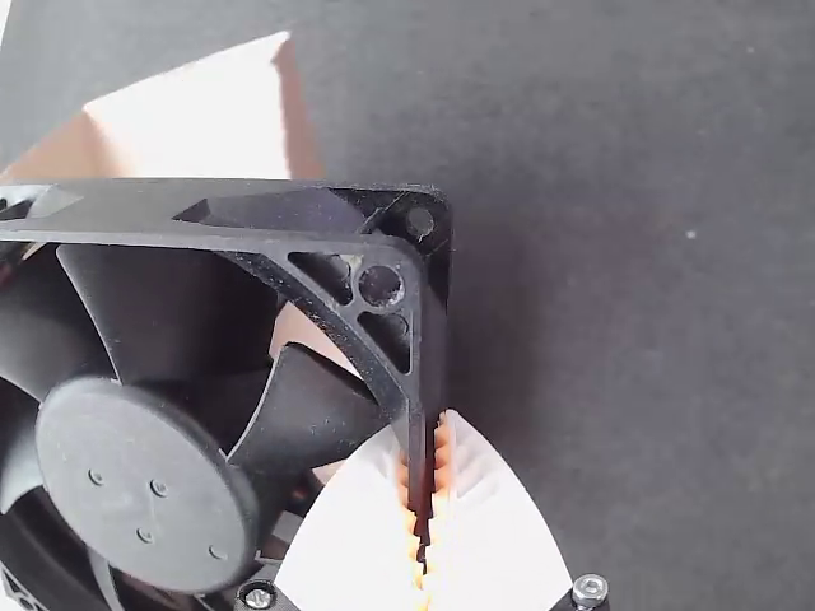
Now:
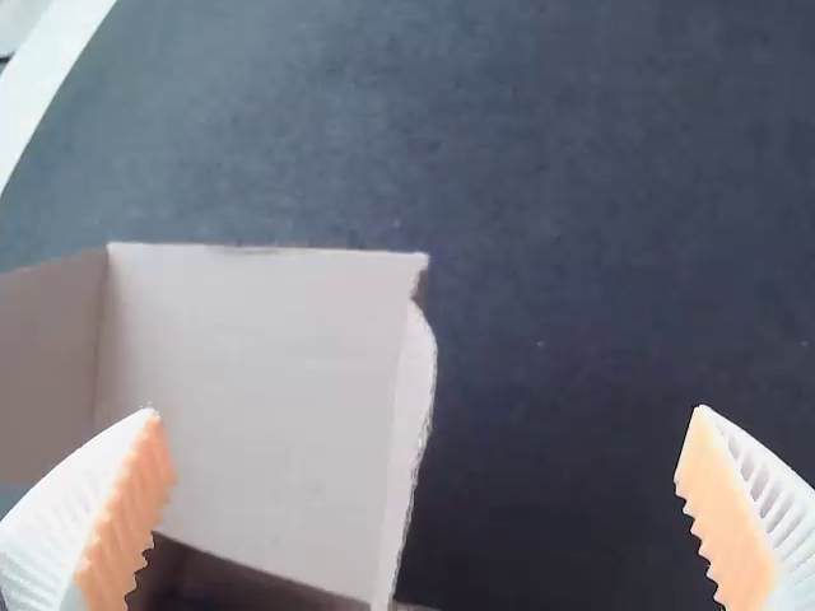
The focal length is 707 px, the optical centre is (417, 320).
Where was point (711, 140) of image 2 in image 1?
out of view
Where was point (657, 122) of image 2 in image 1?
out of view
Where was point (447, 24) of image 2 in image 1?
out of view
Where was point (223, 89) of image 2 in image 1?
out of view
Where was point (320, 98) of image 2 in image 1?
out of view
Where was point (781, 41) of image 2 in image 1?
out of view
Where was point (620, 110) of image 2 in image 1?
out of view
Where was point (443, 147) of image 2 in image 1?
out of view
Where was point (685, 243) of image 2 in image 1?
out of view
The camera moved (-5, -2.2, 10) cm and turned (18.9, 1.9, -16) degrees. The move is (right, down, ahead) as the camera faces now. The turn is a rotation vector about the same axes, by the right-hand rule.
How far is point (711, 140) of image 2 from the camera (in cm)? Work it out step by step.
Match in image 1: out of view, so can't triangulate
Estimated depth ≈ 38.5 cm
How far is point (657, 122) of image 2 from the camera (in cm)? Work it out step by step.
Match in image 1: out of view, so can't triangulate
Estimated depth ≈ 40.3 cm
